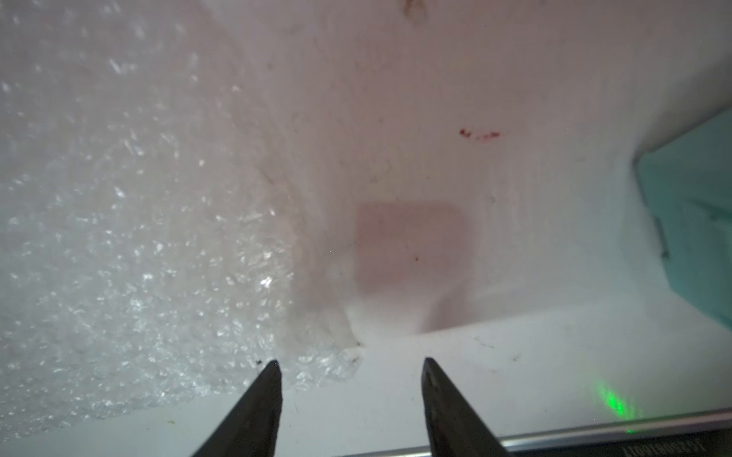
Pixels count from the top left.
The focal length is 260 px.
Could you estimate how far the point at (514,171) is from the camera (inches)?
~3.1 in
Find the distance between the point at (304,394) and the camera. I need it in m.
~0.134 m
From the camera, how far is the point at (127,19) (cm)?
~6.8 cm
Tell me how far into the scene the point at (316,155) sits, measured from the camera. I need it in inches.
~3.2 in
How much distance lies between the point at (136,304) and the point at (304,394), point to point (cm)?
~8.8 cm
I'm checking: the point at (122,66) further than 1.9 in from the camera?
yep
